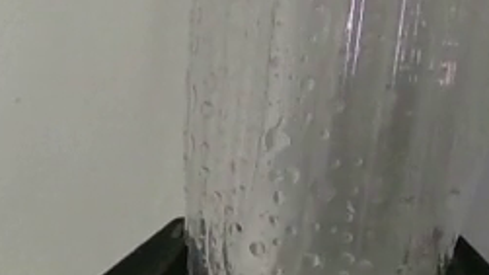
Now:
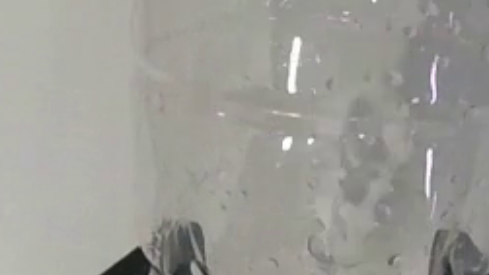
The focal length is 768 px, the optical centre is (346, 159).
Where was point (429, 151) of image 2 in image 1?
out of view
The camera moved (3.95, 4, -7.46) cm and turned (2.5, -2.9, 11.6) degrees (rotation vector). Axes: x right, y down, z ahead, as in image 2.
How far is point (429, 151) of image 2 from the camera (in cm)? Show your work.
In image 1: out of view, so can't triangulate
Estimated depth ≈ 24.5 cm
